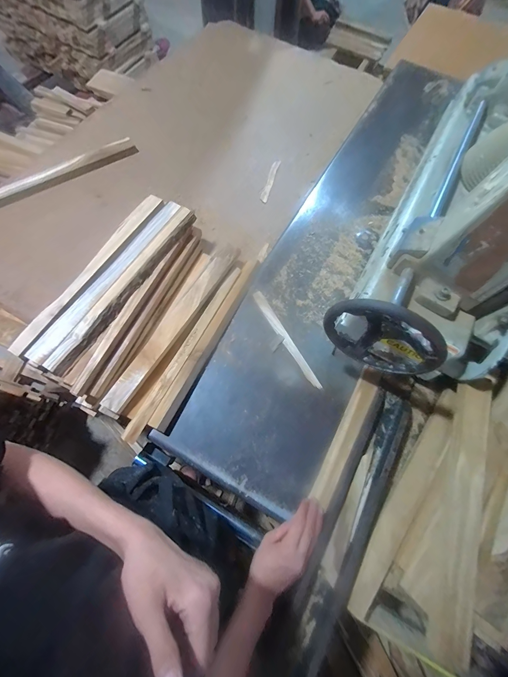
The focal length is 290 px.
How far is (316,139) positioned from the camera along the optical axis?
1038 mm

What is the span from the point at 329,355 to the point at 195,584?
0.524 meters

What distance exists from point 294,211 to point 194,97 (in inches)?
23.97

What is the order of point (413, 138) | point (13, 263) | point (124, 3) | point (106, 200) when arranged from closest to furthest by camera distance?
point (13, 263) < point (106, 200) < point (413, 138) < point (124, 3)

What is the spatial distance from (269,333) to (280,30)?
1.750m

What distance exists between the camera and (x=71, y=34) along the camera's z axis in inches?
70.12

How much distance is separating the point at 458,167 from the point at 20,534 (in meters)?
0.970

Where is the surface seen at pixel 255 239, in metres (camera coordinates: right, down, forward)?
(0.005, -0.286, 0.845)

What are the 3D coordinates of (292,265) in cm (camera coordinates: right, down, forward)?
(10.3, -19.5, 78.4)

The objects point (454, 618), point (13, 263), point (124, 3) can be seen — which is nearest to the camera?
point (454, 618)

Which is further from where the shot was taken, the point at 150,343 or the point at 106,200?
the point at 106,200

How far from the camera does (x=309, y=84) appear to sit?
1144 millimetres

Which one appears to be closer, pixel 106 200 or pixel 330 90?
pixel 106 200

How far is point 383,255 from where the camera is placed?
615 mm

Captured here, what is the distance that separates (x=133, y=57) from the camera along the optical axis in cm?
199.2

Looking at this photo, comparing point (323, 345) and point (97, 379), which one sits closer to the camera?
point (97, 379)

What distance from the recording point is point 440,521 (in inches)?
20.70

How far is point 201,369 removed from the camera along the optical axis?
2.166 ft

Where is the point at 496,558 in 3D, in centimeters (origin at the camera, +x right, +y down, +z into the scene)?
(41.2, 37.4, 49.5)

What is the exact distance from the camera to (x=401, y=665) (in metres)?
0.743

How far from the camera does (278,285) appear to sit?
76.0 centimetres

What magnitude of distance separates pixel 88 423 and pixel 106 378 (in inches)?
36.95

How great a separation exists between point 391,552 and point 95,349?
0.684 meters
